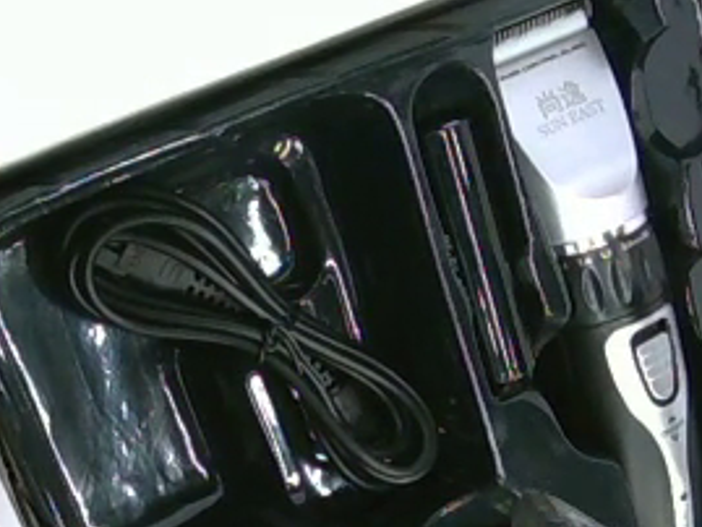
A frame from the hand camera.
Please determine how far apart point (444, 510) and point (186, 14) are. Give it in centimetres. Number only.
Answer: 13.7
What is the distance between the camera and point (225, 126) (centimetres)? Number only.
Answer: 21.2
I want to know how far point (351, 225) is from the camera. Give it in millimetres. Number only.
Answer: 258
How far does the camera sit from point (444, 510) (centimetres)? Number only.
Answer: 25.8
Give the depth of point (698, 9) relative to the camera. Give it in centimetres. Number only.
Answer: 29.3
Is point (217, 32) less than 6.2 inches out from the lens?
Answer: No
